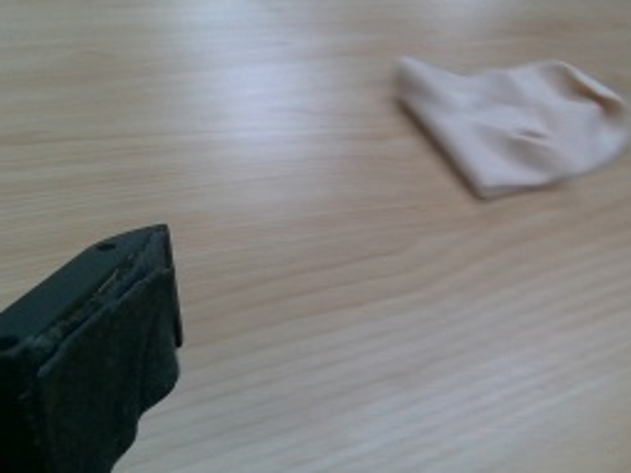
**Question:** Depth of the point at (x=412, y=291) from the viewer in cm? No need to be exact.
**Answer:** 20 cm.

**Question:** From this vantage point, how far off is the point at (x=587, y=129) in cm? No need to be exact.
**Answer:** 26 cm.

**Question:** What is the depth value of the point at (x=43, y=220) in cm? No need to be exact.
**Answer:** 21 cm.

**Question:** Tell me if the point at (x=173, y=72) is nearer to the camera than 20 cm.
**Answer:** No.

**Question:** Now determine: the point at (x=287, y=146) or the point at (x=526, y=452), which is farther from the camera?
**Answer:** The point at (x=287, y=146).

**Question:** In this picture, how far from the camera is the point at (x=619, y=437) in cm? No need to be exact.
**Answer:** 17 cm.

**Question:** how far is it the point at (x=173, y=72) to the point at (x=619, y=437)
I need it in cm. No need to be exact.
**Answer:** 25 cm.

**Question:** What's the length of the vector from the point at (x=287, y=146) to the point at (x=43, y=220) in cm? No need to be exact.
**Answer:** 10 cm.

